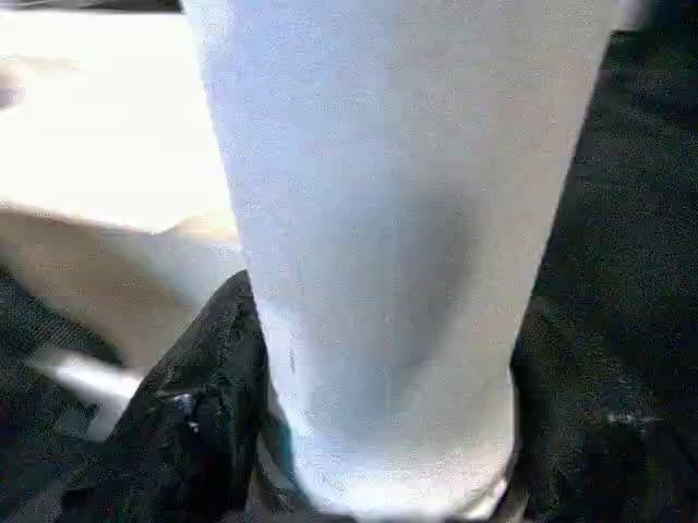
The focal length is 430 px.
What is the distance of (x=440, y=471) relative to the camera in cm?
7.4

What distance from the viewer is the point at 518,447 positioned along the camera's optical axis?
7.6 centimetres

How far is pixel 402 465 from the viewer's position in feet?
0.245

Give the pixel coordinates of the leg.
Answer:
[381,218]

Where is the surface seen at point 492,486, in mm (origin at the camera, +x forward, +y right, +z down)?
(75, 25, 40)

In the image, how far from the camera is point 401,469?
0.246 ft

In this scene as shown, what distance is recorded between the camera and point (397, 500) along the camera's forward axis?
0.245 ft

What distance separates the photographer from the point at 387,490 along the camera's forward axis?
0.247 feet

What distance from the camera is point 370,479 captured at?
0.076 meters

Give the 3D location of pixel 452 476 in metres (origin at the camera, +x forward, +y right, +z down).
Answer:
(0.074, 0.018, 0.037)

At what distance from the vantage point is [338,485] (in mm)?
78
